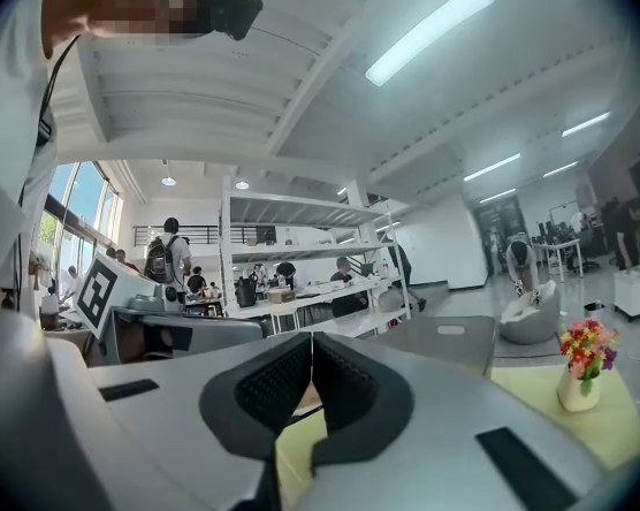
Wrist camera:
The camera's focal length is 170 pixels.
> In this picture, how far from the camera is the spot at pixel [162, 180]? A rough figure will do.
Roughly 497 cm.
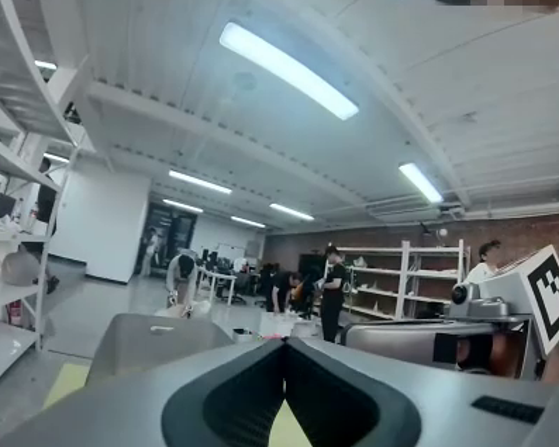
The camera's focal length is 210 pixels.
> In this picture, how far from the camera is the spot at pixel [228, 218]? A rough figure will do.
Roughly 569 cm.
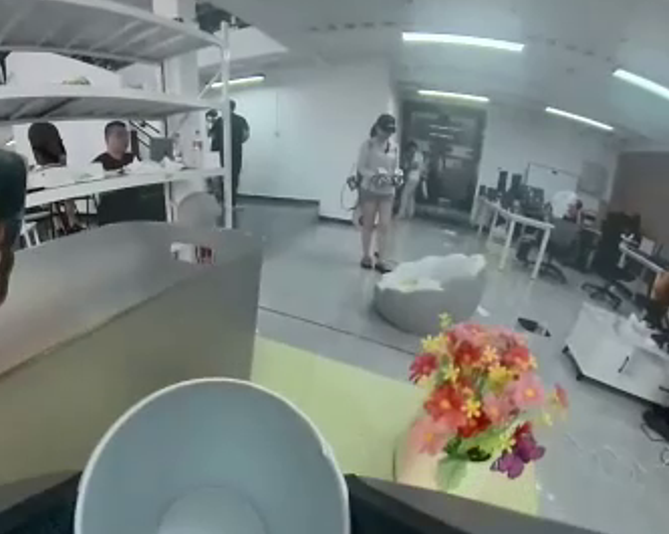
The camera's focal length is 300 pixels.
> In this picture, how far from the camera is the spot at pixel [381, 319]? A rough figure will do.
Roughly 253 cm.
